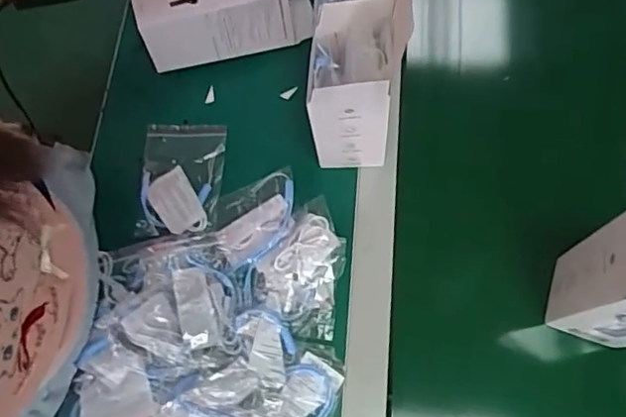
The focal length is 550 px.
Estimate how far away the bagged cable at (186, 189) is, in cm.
59.7
